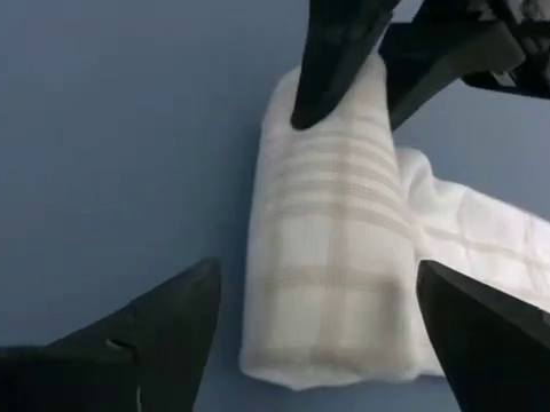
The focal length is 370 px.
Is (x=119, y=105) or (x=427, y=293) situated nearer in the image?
(x=427, y=293)

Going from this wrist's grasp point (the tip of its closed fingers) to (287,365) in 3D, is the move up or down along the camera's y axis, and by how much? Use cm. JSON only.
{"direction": "down", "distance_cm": 2.6}

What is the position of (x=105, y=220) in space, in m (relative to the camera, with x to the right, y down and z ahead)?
(-0.058, 0.005, 0.128)

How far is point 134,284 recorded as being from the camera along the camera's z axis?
0.124m

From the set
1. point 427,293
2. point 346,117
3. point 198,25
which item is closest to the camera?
point 427,293

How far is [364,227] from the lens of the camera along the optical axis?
116 mm

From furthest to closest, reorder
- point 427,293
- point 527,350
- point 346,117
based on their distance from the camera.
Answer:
point 346,117, point 427,293, point 527,350

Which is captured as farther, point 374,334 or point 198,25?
point 198,25

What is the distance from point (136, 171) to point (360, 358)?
0.102 m

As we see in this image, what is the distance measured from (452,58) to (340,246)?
111 millimetres

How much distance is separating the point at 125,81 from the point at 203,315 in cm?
11.2

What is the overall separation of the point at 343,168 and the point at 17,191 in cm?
10.4

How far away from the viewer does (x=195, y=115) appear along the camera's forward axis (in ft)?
0.550

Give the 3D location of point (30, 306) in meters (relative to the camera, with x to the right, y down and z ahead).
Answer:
(-0.070, 0.029, 0.106)

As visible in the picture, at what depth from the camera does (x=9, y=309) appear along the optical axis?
0.104 m

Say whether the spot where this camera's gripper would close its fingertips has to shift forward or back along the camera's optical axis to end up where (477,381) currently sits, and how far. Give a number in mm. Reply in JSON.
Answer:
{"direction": "back", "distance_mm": 33}

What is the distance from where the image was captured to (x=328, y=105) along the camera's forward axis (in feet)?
0.452

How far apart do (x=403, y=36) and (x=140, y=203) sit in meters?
0.143

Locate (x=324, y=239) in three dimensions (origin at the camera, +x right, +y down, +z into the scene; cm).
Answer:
(1.5, 1.0, 11.4)

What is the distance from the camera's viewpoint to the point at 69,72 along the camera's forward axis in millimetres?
145

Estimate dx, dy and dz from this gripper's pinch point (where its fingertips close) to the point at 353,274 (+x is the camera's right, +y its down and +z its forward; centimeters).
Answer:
(1.0, 0.1, 0.1)

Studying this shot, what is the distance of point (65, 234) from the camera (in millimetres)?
120

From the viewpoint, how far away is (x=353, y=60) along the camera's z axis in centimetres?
13.5

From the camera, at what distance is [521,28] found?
168 millimetres

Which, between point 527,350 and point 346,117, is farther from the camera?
point 346,117

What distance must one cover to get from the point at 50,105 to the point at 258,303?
0.103 meters

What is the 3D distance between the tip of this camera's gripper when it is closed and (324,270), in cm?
0.2
